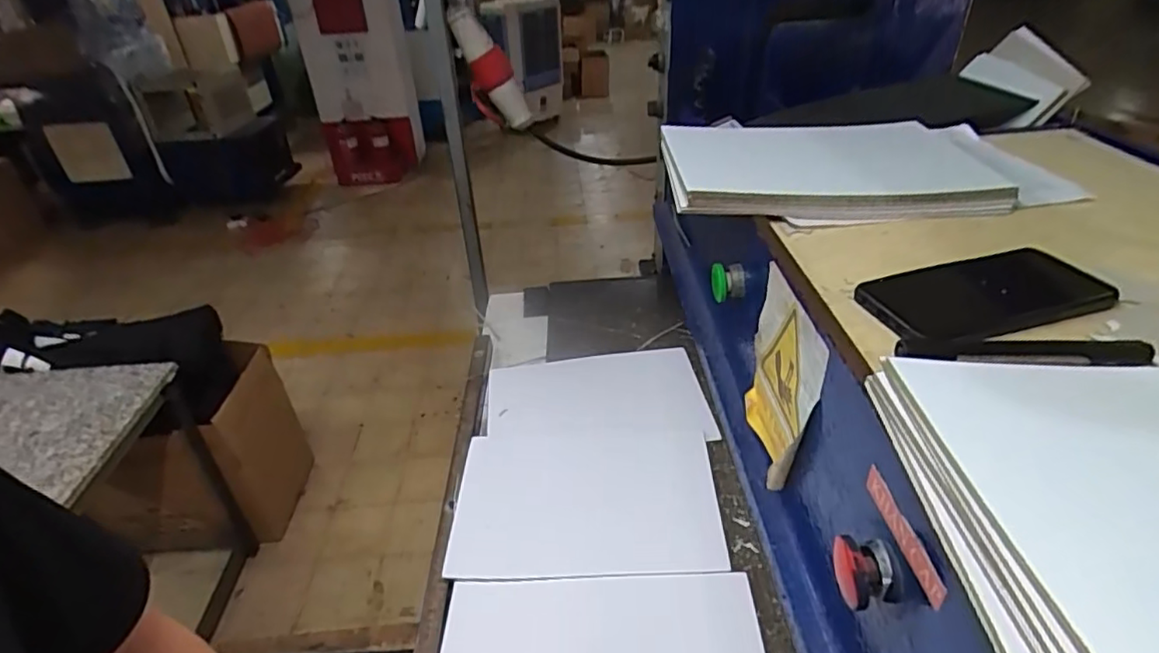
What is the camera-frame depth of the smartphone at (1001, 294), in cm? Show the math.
Edges: (879, 322), (1099, 279)
True size across the line of sight ~ 16.3 cm
Size in pixels = sqrt((1099 - 879)**2 + (322 - 279)**2) = 224 px
Focal length ~ 600 px
Distance = focal length * true size / size in pixels = 600 * 16.3 / 224 = 43.7 cm
